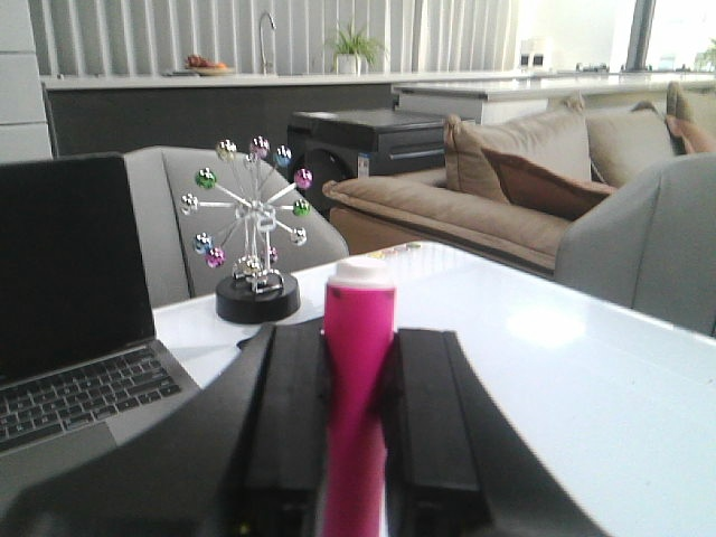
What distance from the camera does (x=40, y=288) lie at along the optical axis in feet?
1.768

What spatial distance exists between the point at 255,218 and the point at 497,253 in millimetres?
821

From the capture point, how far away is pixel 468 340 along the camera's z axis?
631 mm

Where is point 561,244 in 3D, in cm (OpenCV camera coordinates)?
(37.2, 0.1, 101.4)

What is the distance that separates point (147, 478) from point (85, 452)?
434 mm

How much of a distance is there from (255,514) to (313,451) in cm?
1.1

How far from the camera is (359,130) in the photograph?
201.8 cm

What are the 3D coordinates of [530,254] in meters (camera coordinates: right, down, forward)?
(0.395, 0.025, 1.264)

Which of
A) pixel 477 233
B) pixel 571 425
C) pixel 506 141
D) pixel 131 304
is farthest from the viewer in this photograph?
pixel 506 141

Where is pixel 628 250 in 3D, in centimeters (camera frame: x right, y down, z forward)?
(46.3, 1.1, 95.1)

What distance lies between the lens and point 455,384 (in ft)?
0.311

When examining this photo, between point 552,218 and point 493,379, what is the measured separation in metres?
0.860

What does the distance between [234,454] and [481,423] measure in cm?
3.8

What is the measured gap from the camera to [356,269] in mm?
110

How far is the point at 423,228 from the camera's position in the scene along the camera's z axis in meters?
1.519

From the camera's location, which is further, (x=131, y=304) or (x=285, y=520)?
(x=131, y=304)

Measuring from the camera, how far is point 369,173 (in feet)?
6.487

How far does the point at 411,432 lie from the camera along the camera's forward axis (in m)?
0.082

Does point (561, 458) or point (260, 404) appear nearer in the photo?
point (260, 404)

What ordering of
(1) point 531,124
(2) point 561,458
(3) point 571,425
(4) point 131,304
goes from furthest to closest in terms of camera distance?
(1) point 531,124, (4) point 131,304, (3) point 571,425, (2) point 561,458

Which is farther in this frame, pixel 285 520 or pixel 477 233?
pixel 477 233

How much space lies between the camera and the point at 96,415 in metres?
0.478

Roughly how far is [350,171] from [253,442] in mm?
2011
